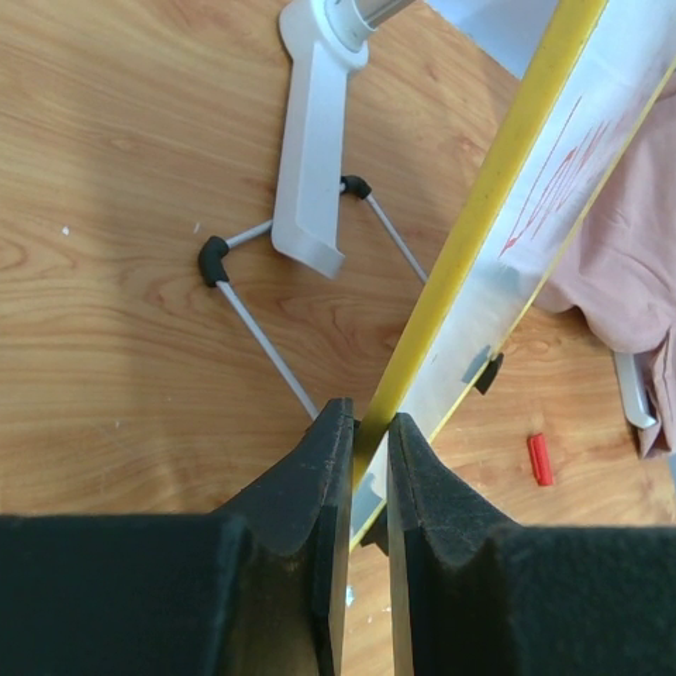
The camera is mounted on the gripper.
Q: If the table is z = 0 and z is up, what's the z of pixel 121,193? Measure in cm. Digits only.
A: 0.0
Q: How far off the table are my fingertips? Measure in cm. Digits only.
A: 12.5
